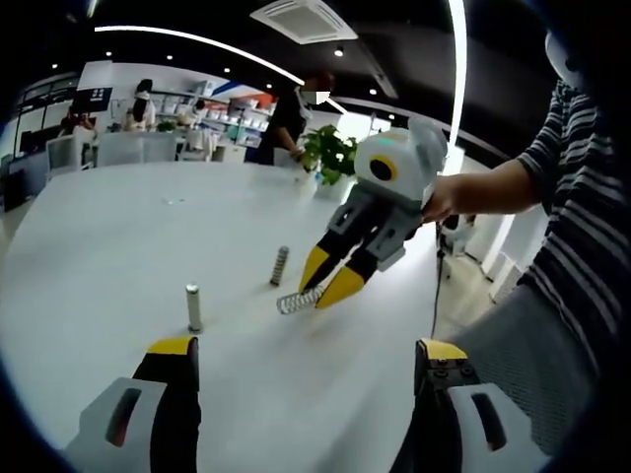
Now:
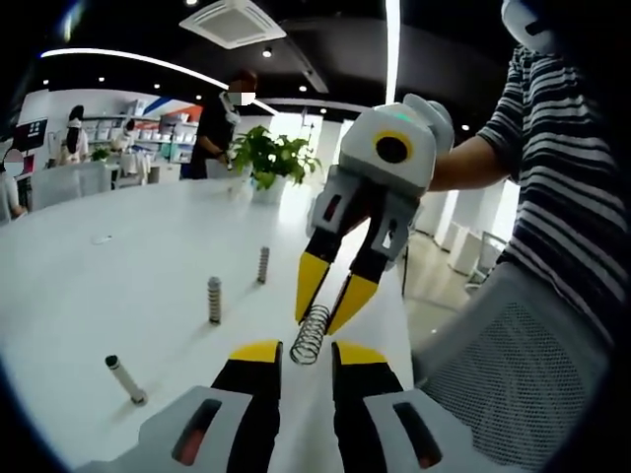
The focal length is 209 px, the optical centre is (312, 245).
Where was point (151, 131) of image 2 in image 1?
[219, 112]
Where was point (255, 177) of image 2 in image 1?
[322, 173]
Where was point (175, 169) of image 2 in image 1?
[241, 152]
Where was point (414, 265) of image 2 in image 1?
[456, 287]
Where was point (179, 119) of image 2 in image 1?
[249, 105]
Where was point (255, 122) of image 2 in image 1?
[325, 119]
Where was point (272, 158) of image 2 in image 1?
[340, 157]
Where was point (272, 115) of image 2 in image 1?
[341, 114]
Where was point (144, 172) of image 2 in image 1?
[210, 150]
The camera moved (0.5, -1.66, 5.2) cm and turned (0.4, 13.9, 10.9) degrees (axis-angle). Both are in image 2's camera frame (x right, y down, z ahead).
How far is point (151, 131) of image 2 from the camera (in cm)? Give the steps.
Match in image 1: (219, 112)
Lens distortion: too large to triangulate
Estimated depth ~ 309.6 cm
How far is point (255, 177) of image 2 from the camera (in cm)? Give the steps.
Match in image 1: (322, 173)
Lens distortion: small
With the camera's turn undone = (322, 173) rotated by (-0.4, -13.9, -10.9) degrees = (257, 177)
Parallax in x = 257 - 255 = 2 px, too small to triangulate
Estimated depth ~ 77.4 cm
